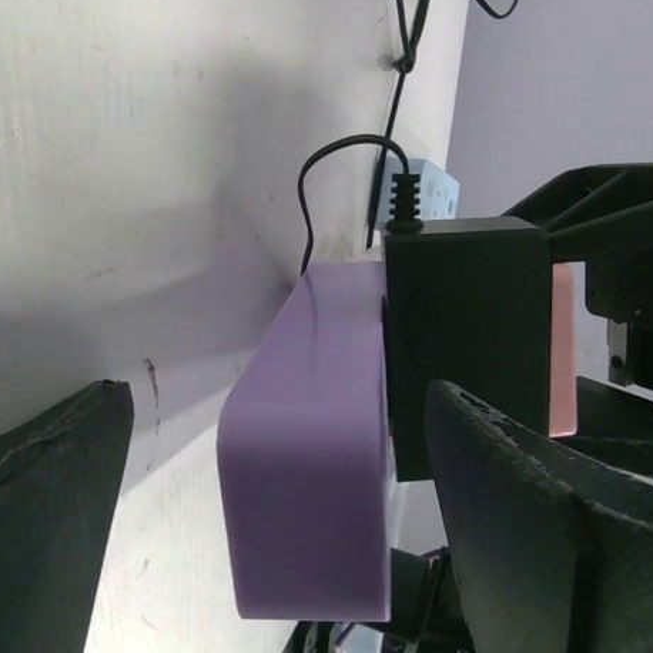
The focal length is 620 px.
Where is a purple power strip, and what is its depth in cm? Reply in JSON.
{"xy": [304, 439], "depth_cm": 11.8}
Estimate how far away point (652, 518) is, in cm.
6.7
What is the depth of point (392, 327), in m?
0.174
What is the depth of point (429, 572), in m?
0.426
